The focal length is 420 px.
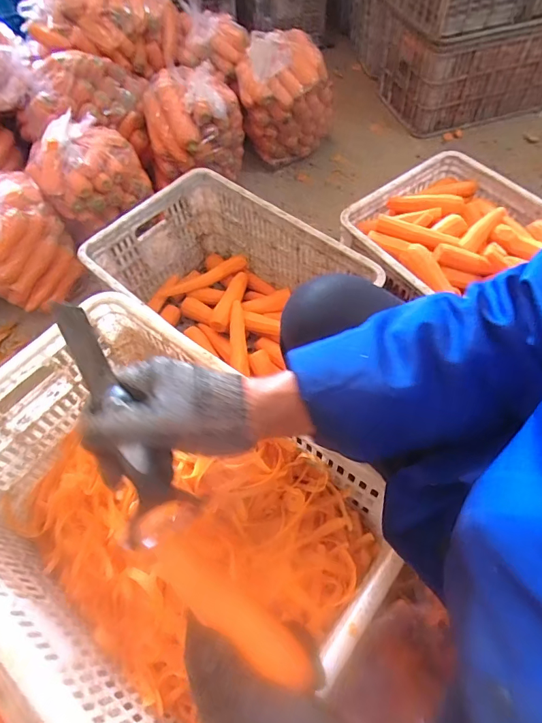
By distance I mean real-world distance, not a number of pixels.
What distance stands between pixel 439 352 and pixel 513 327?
55 mm

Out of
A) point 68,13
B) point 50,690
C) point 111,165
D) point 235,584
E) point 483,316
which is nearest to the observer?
point 483,316

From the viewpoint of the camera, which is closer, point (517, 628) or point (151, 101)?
point (517, 628)

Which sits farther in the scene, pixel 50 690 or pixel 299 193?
pixel 299 193

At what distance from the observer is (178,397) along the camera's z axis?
30.4 centimetres

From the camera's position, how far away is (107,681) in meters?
0.549

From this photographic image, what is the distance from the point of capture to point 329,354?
1.138 feet

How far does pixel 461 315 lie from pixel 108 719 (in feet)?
1.860

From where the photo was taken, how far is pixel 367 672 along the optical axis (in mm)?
631

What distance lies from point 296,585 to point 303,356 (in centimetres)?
39.2

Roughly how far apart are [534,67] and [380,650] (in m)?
1.715

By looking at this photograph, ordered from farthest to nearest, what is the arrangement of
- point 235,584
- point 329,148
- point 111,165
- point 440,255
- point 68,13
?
point 329,148 → point 68,13 → point 111,165 → point 440,255 → point 235,584

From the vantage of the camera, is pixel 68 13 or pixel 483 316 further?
pixel 68 13

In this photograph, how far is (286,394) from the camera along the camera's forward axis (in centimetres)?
32.7

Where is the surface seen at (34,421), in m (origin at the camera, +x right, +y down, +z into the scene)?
(-0.416, 0.106, 0.742)

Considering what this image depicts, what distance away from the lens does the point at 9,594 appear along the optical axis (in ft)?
1.786

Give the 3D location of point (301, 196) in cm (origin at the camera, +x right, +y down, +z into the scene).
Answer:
(9.2, -50.1, 128.0)

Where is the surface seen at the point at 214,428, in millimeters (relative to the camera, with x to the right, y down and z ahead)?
(-41, 48, 305)

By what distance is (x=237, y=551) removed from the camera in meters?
0.592

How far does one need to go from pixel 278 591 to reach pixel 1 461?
51.6 cm

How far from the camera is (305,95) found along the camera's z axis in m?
1.203

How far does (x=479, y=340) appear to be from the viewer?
31.5 cm

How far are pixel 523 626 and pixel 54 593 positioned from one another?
0.676 meters
